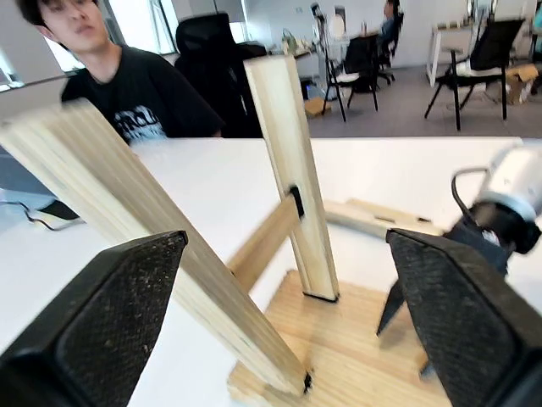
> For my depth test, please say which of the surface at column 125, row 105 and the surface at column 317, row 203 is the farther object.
the surface at column 125, row 105
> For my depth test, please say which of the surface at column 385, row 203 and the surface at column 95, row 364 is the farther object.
the surface at column 385, row 203
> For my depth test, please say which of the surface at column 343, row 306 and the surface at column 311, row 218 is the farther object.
the surface at column 343, row 306
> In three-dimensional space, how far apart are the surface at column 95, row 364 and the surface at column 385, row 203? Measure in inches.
around 17.3 inches
